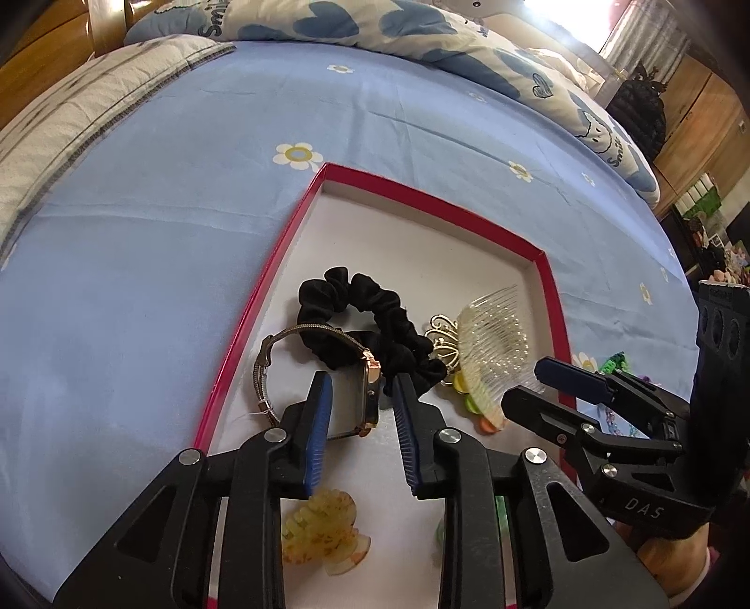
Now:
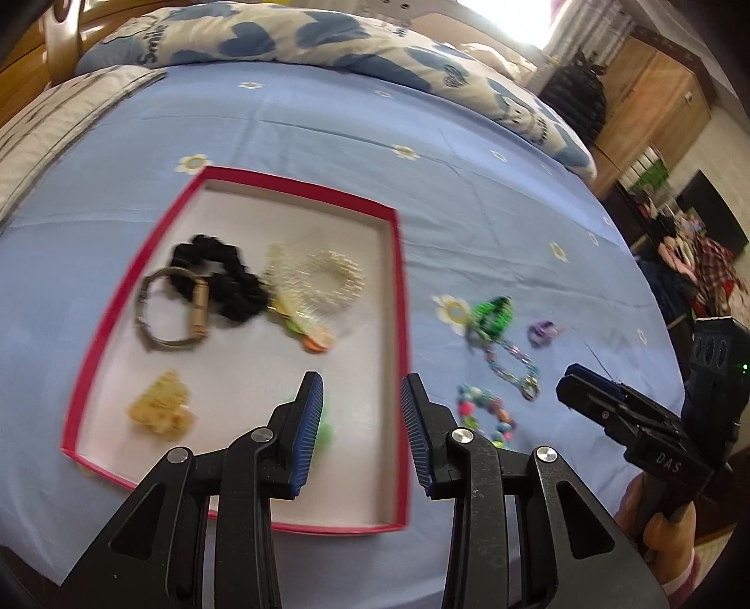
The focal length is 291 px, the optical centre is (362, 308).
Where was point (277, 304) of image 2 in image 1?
[455, 379]
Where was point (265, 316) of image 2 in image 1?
[434, 390]
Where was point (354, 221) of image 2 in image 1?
[501, 259]
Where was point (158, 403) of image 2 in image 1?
[322, 537]
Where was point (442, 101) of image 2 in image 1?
[529, 111]
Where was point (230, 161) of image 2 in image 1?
[346, 158]
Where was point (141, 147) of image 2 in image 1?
[217, 125]
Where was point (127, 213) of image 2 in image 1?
[208, 215]
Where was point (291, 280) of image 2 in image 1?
[472, 349]
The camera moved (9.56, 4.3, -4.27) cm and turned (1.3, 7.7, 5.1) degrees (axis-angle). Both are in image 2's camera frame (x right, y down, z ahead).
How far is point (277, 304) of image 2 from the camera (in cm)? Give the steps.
Match in image 1: (455, 379)
Lens distortion: small
With the camera's turn undone = (455, 379) rotated by (-1.3, -7.7, -5.1) degrees = (420, 377)
Disparity in x = 420 - 277 = 143 px
Pixels from centre = 420 - 362 = 58 px
Depth = (focal length × move right - pixels from centre × move ahead) / disparity = (291 × 9.56 - 58 × (-4.27)) / 143 = (2781.96 - (-247.66)) / 143 = 3029.62 / 143 = 21.2 cm
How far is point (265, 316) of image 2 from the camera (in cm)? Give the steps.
Match in image 1: (434, 390)
Lens distortion: small
With the camera's turn undone = (434, 390) rotated by (-1.3, -7.7, -5.1) degrees = (401, 390)
Disparity in x = 401 - 265 = 136 px
Pixels from centre = 401 - 362 = 39 px
Depth = (focal length × move right - pixels from centre × move ahead) / disparity = (291 × 9.56 - 39 × (-4.27)) / 136 = (2781.96 - (-166.53)) / 136 = 2948.49 / 136 = 21.7 cm
